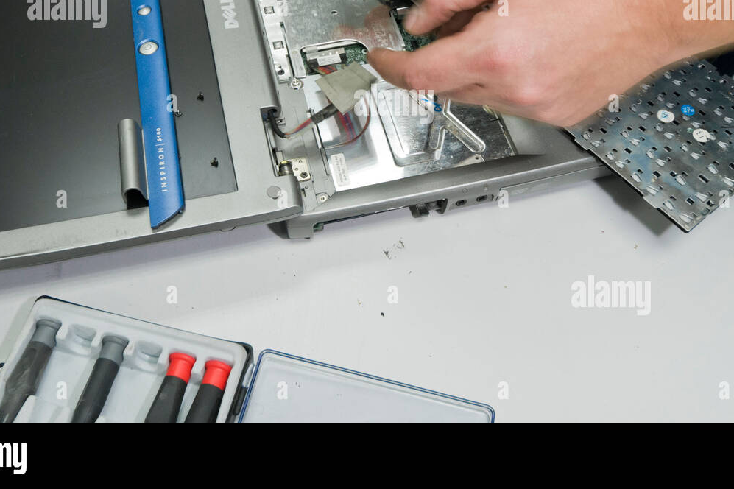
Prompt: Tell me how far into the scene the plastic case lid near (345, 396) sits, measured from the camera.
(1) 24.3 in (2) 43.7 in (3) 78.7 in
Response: (1) 24.3 in

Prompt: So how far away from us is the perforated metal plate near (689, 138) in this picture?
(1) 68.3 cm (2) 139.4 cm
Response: (1) 68.3 cm

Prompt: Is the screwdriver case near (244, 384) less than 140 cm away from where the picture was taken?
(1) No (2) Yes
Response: (2) Yes

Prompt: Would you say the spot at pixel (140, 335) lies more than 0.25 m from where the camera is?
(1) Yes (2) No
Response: (1) Yes

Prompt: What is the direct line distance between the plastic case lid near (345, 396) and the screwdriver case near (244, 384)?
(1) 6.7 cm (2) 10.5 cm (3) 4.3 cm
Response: (1) 6.7 cm

